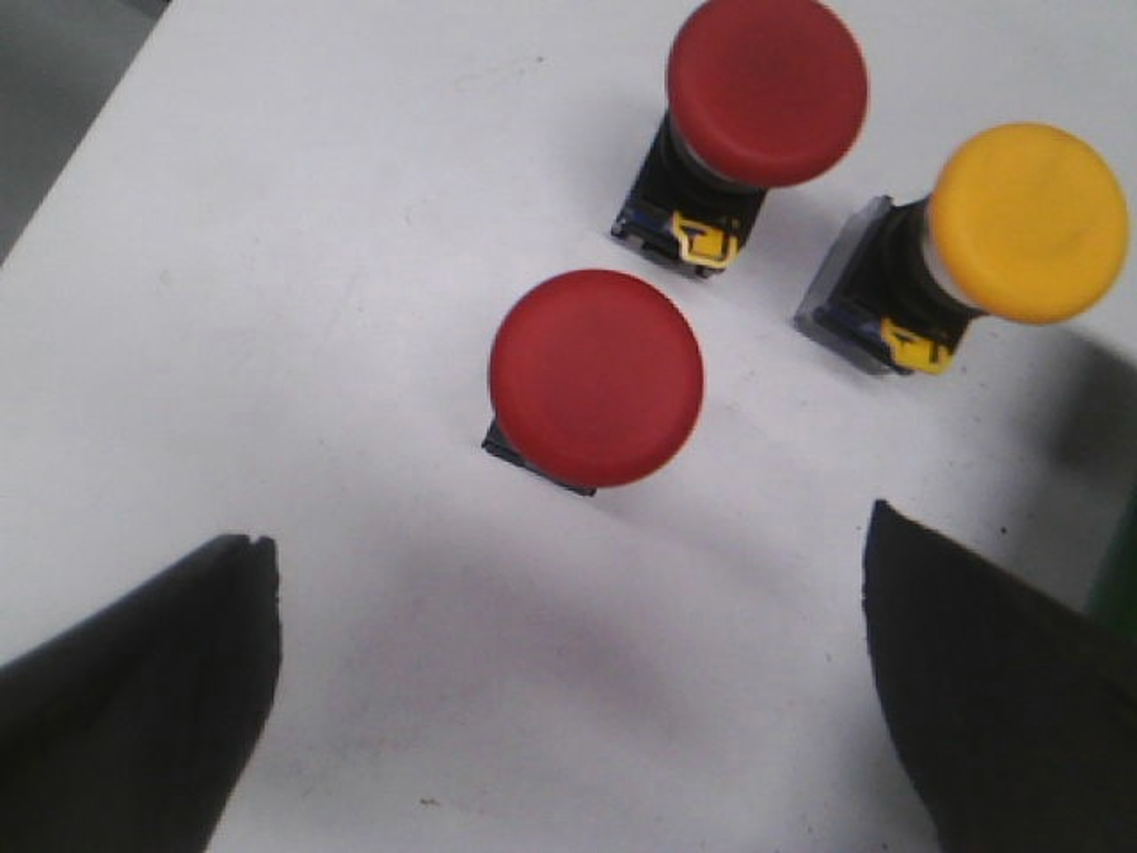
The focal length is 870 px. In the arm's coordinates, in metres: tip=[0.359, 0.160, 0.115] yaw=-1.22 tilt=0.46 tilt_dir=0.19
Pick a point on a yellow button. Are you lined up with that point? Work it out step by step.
Yellow button: at (1027, 226)
Where the gripper would land: (521, 561)
Gap right in the image ≈ 0.087 m
Gap up in the image ≈ 0.070 m
Image right, in the arm's axes = (cos(yaw), sin(yaw)) = (cos(-1.22), sin(-1.22)) = (0.344, -0.939)
Image up, in the arm's axes = (-sin(yaw), cos(yaw)) = (0.939, 0.344)
Move = gap right × image right + gap up × image up = 0.087 × (0.344, -0.939) + 0.070 × (0.939, 0.344) = (0.096, -0.058) m
New position = tip + move = (0.359, 0.160) + (0.096, -0.058) = (0.455, 0.102) m
Length of the move = √(0.096² + (-0.058)²) = 0.112 m
Lined up (within 0.02 m)? 0.112 ≥ 0.02, so no
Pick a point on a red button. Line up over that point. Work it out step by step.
Red button: at (594, 359)
Where the gripper would land: (521, 561)
Gap right in the image ≈ 0.007 m
Gap up in the image ≈ 0.042 m
Image right, in the arm's axes = (cos(yaw), sin(yaw)) = (cos(-1.22), sin(-1.22)) = (0.344, -0.939)
Image up, in the arm's axes = (-sin(yaw), cos(yaw)) = (0.939, 0.344)
Move = gap right × image right + gap up × image up = 0.007 × (0.344, -0.939) + 0.042 × (0.939, 0.344) = (0.042, 0.008) m
New position = tip + move = (0.359, 0.160) + (0.042, 0.008) = (0.401, 0.168) m
Length of the move = √(0.042² + 0.008²) = 0.043 m
Lined up already (within 0.02 m)? 0.043 ≥ 0.02, so no
